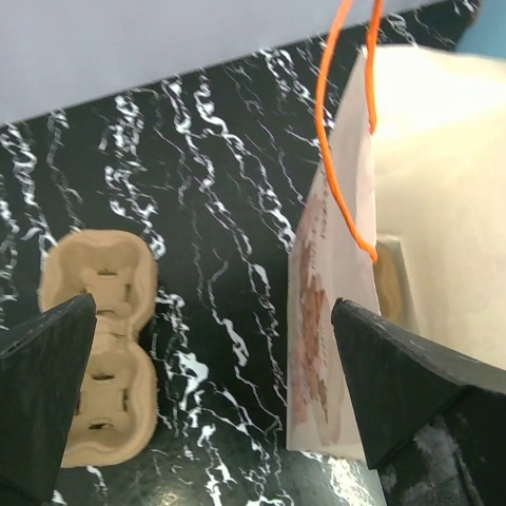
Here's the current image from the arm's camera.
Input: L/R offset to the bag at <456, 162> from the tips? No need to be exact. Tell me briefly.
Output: Roughly 177 mm right for the bag at <456, 162>.
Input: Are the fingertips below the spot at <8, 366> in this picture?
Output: No.
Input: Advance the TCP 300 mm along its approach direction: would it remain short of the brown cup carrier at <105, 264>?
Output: no
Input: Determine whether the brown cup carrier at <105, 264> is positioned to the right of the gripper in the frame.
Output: no
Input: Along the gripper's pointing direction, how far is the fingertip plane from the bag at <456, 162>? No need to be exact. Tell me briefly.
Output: 169 mm or so.
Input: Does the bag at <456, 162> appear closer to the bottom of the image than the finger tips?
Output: No.
